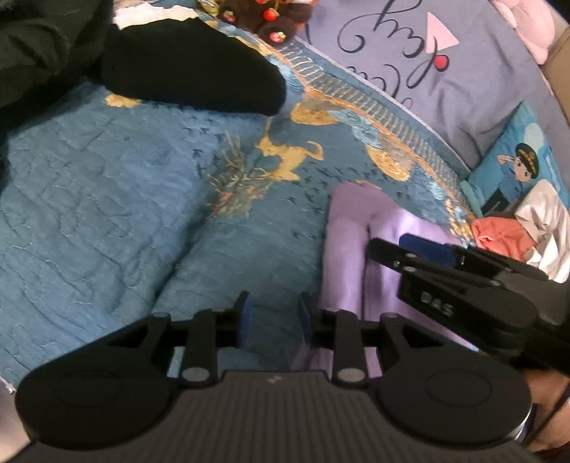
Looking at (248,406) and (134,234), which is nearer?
(248,406)

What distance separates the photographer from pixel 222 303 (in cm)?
22.1

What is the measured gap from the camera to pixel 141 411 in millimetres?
44

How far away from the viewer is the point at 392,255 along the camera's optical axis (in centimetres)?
18.9

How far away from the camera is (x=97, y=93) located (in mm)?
215

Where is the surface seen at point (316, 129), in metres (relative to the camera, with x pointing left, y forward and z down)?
(-0.064, 0.393, -0.164)

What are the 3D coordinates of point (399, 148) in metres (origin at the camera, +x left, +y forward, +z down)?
(-0.233, 0.447, -0.162)

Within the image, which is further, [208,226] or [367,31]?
[367,31]

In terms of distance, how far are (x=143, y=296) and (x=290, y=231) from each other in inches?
6.15

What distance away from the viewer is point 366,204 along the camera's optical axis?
264 mm

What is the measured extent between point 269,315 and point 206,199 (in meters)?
0.138

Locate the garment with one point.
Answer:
(389,282)

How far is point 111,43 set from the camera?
0.204 meters

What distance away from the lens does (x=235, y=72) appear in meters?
0.306

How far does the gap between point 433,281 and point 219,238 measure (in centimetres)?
19.8

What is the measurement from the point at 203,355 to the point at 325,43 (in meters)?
0.678

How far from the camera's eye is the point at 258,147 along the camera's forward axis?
1.192 feet

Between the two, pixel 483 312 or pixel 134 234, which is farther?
pixel 134 234
